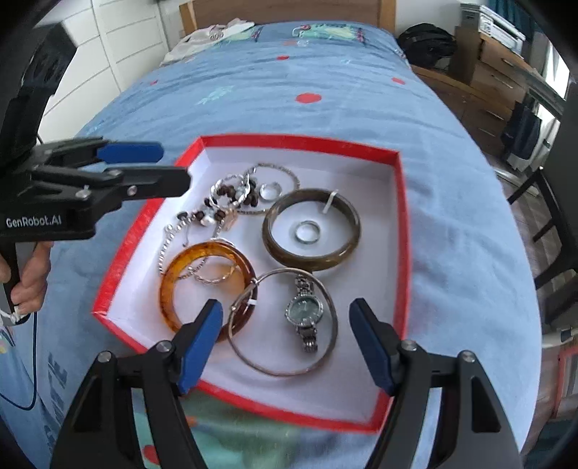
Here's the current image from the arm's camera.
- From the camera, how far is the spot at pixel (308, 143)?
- 18.5 centimetres.
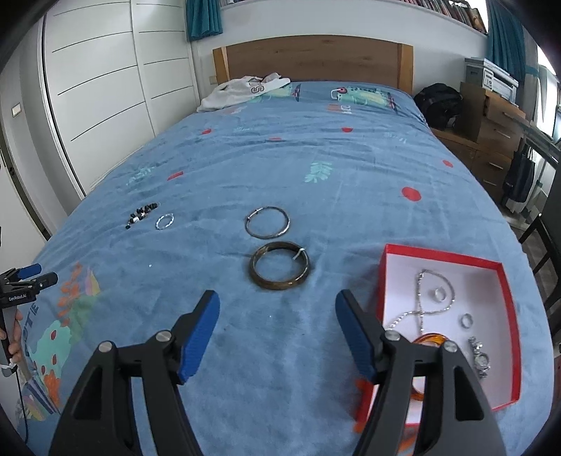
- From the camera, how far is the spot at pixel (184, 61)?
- 126.6 centimetres.
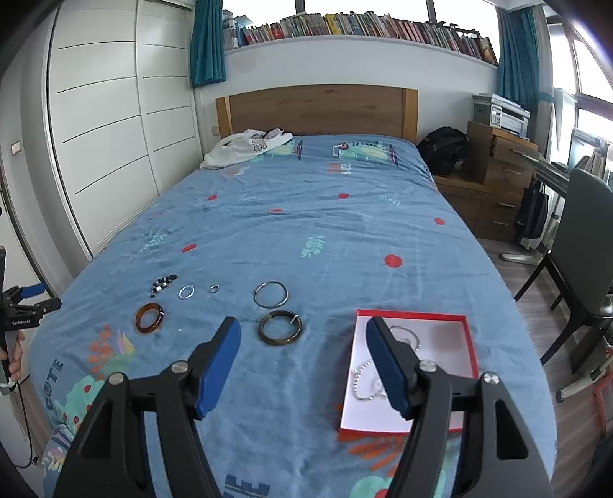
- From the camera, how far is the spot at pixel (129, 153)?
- 106.3 centimetres.
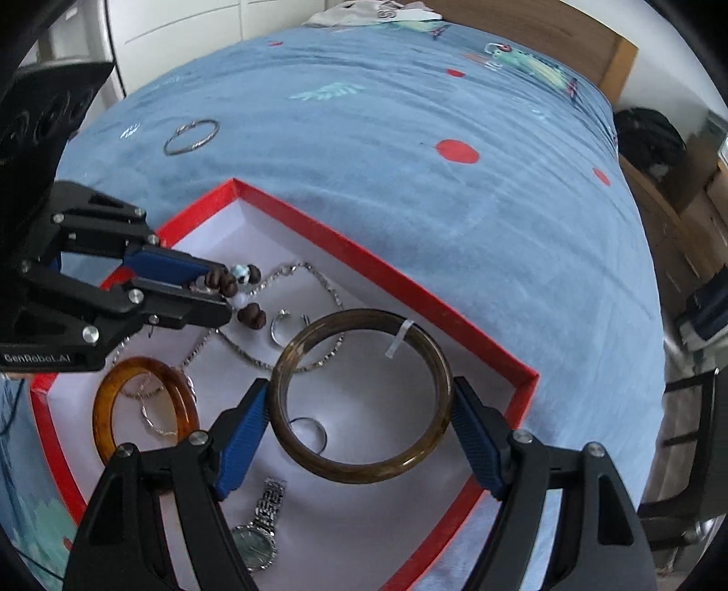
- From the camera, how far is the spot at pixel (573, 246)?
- 18.1 centimetres.
